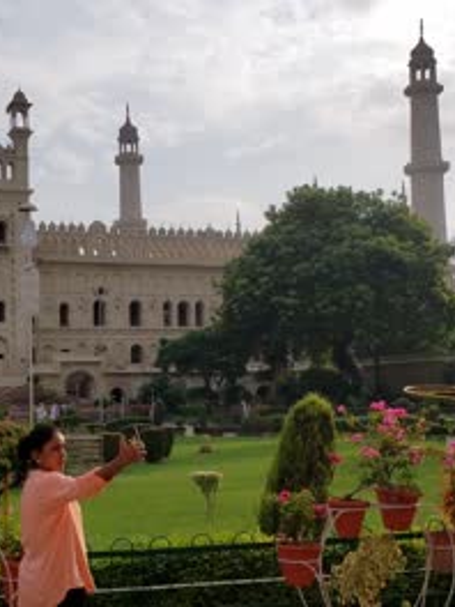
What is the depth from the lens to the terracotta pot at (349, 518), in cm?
692.6
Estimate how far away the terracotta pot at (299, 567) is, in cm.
610.2
